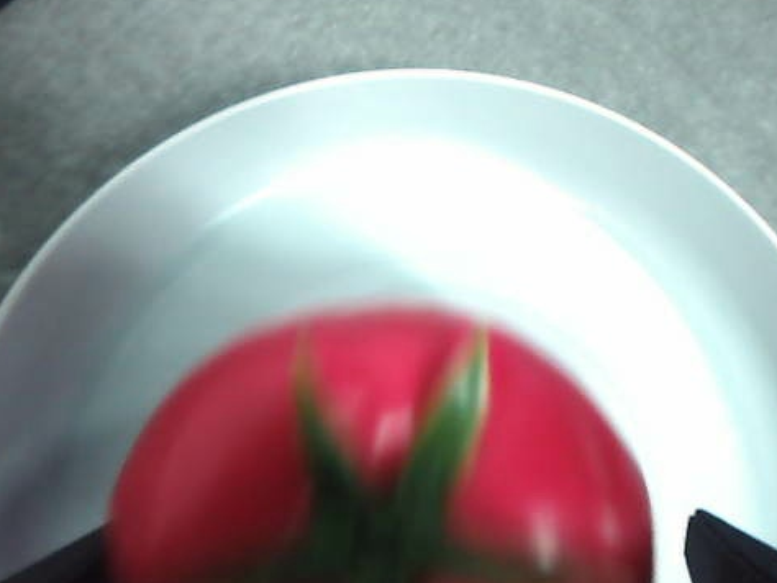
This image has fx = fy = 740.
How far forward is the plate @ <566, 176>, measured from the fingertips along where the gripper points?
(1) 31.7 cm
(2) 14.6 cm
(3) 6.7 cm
3
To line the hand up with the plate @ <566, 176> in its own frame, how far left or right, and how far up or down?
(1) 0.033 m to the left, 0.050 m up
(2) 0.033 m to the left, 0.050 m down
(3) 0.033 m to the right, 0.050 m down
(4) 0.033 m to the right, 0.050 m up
4
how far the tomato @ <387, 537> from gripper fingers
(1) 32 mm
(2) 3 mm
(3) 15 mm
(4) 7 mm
1
